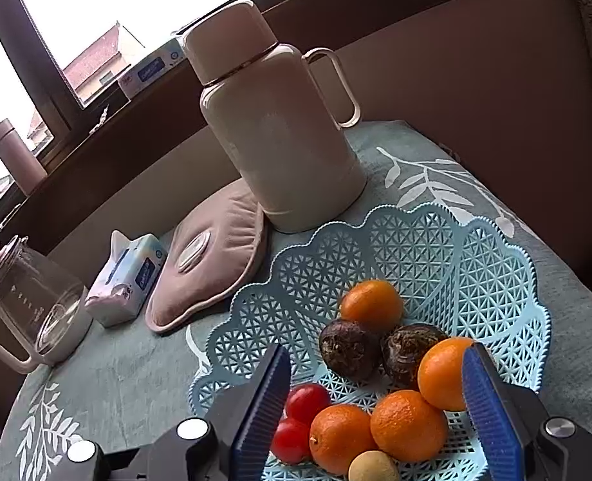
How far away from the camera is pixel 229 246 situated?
40.9 cm

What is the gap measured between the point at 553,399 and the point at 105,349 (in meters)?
0.50

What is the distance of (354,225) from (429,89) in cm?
39.6

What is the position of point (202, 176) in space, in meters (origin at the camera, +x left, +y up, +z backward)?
(0.168, 0.112, -0.686)

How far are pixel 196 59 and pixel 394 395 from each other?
0.35m

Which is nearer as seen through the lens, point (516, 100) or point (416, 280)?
point (416, 280)

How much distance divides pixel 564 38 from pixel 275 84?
646mm

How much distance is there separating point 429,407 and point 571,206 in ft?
2.80

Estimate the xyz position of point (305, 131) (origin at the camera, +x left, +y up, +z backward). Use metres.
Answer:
(-0.007, 0.109, -0.386)

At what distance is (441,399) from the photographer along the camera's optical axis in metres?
0.17

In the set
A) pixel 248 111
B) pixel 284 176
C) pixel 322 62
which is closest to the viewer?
pixel 248 111

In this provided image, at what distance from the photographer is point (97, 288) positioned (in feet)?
1.70

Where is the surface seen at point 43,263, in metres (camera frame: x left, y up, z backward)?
(0.425, -0.033, -0.561)

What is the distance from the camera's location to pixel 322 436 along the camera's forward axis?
18.8cm

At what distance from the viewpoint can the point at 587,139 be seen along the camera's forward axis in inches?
27.27

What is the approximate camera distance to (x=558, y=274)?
0.717 ft

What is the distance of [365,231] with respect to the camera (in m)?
0.28

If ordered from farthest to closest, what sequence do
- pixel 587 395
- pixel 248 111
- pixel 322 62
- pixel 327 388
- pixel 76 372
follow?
pixel 322 62
pixel 76 372
pixel 248 111
pixel 327 388
pixel 587 395

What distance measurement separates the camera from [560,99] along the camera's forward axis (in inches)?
25.57

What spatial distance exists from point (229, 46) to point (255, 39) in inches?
1.01

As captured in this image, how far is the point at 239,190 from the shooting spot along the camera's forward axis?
0.50 metres

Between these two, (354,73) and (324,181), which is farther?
(354,73)

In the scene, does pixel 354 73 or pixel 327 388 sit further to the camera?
pixel 354 73
